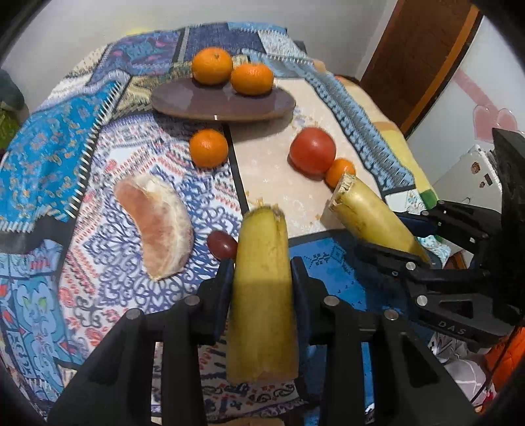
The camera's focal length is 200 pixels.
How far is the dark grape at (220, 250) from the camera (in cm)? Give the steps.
Actual size ~ 2.2 cm
Edge pixels: (219, 261), (223, 231)
Size in the image = sqrt((223 - 219)**2 + (261 - 231)**2) = 30 px
Distance = focal length * actual size / size in the image = 200 * 2.2 / 30 = 14.7 cm
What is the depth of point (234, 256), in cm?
13.8
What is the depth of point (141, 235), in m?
0.136
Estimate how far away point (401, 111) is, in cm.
138.0
